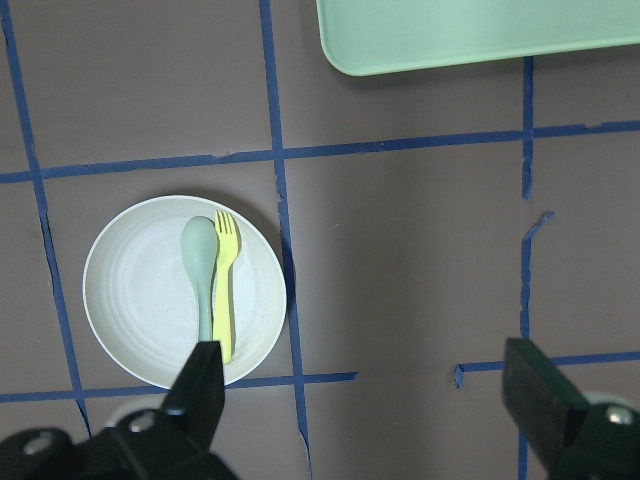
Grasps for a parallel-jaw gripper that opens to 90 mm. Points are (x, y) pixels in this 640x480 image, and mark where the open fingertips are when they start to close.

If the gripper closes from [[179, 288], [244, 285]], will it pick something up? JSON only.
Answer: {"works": true}

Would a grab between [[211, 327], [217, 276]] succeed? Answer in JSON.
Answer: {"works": false, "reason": "too_narrow"}

